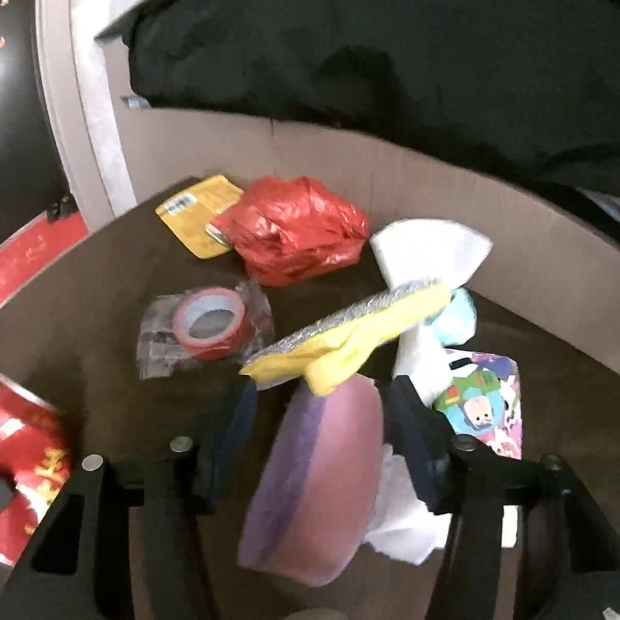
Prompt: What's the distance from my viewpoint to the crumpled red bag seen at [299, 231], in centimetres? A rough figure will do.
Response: Close to 20 cm.

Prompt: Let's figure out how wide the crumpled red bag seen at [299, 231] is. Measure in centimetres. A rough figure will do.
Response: Looks like 8 cm.

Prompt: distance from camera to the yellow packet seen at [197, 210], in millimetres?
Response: The depth is 318 mm.

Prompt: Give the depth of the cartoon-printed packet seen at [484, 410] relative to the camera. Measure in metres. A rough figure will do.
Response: The cartoon-printed packet seen at [484, 410] sits about 0.14 m away.

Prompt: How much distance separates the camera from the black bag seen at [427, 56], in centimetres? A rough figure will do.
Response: The camera is 14 cm from the black bag seen at [427, 56].

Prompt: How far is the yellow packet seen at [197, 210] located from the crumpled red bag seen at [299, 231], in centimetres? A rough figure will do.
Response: It comes to 17 cm.

